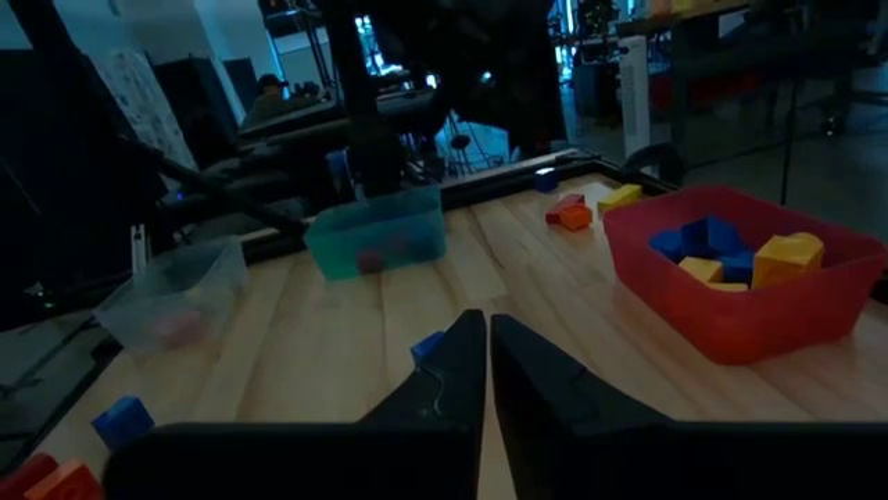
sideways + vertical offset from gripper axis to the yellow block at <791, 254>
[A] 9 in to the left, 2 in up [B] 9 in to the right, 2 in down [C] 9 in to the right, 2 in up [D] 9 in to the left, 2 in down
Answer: [B] 9 in to the right, 2 in down
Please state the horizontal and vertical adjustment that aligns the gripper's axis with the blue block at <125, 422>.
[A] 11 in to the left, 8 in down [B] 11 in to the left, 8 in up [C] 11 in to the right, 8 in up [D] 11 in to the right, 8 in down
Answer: [A] 11 in to the left, 8 in down
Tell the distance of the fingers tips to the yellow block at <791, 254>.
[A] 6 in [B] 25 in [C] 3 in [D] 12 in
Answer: [D] 12 in
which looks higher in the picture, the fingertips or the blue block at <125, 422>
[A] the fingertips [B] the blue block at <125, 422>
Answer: [A] the fingertips
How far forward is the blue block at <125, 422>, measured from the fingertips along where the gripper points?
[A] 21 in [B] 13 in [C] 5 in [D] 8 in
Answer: [D] 8 in
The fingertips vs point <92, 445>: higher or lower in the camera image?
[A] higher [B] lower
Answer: [A] higher
